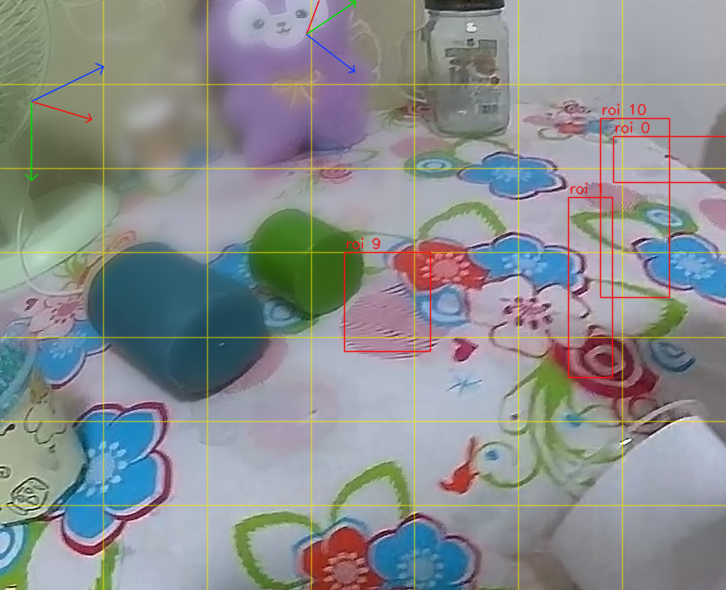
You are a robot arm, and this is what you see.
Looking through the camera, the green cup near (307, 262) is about 311 millimeters away.
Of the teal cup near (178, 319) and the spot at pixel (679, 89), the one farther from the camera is the spot at pixel (679, 89).
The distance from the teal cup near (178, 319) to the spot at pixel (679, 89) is 761 millimeters.
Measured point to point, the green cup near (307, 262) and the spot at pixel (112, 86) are 396 millimeters apart.
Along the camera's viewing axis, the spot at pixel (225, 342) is 282 millimeters out.
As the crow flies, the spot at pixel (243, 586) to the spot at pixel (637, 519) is 146 millimeters.
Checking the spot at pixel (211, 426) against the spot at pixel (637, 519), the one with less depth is the spot at pixel (637, 519).
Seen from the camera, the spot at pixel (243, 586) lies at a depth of 200 millimeters.
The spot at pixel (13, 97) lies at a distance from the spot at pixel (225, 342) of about 286 millimeters.
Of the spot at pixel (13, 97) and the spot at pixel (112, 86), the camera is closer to the spot at pixel (13, 97).
